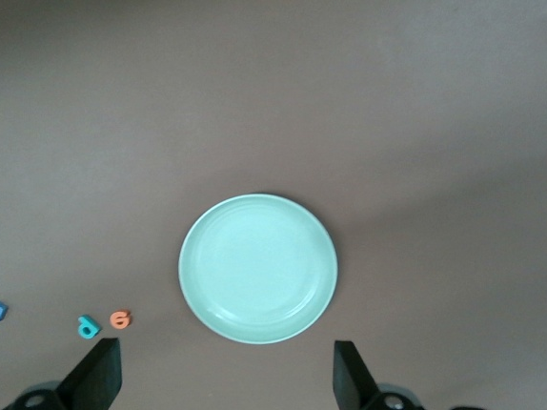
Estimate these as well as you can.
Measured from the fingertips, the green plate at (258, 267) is thirty-two centimetres away.
